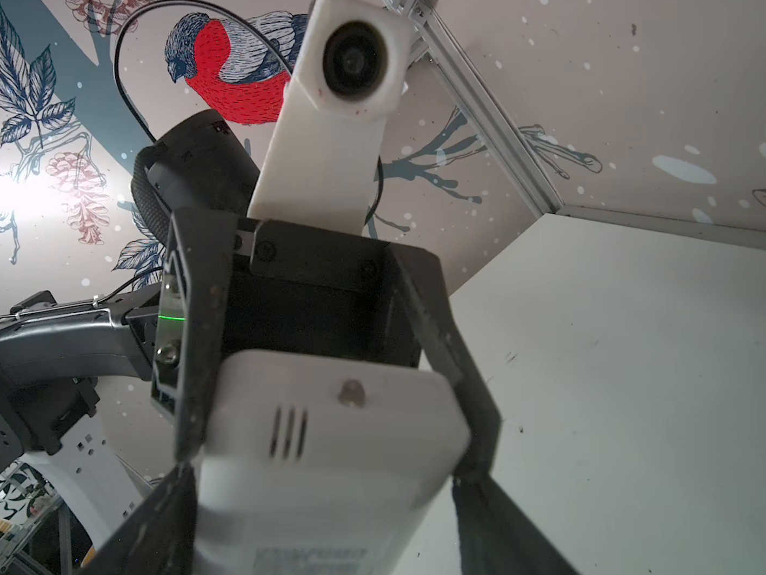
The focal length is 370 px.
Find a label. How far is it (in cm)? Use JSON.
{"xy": [289, 571], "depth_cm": 8.4}
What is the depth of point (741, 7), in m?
0.268
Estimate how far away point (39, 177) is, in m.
0.697
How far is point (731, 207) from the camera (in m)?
0.375
